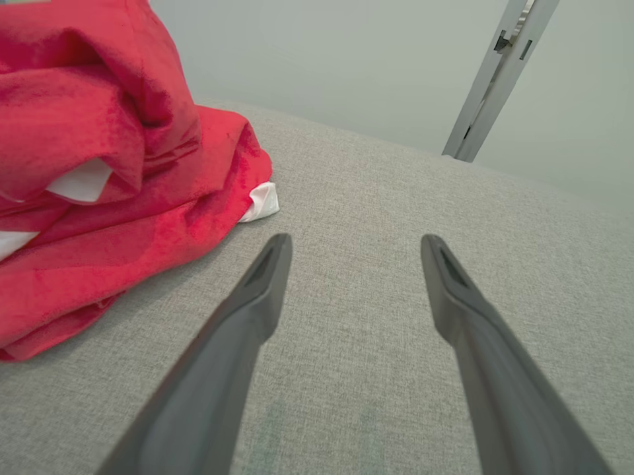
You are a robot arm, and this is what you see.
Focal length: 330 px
What is the depth value of the spot at 351,200 (cm)? -> 29.1
Estimate the distance that separates the spot at 466,348 and the spot at 555,288. I need it in cm. -> 24.1
Estimate depth: the spot at 466,348. I need it in cm. -> 7.0
